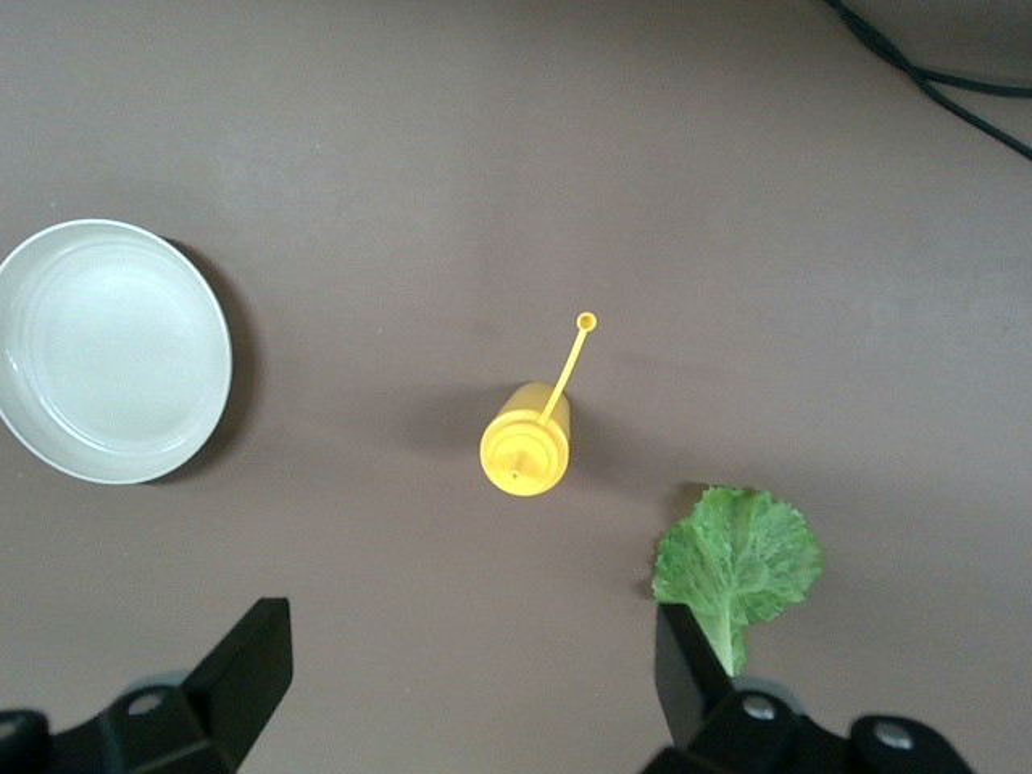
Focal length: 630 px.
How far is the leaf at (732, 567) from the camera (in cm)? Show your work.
Actual span: about 10.5 cm
Edge pixels: (678, 521), (783, 610)
Apparent span = sqrt((783 - 678)^2 + (610 - 521)^2) = 138 px
Depth = focal length * actual span / apparent span = 630 * 10.5 / 138 = 47.9 cm
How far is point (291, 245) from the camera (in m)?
0.470
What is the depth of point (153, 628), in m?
0.520
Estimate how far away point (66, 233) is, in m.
0.458
